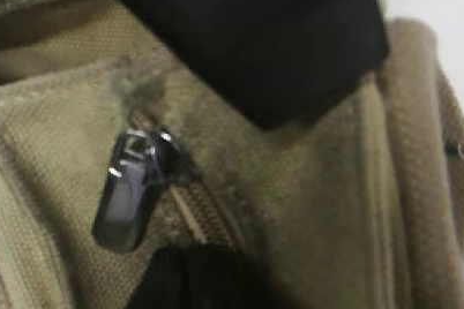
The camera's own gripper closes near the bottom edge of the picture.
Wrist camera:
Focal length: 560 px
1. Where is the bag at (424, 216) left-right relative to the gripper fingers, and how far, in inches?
1.6 in right.
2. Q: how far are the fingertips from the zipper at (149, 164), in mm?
31 mm.
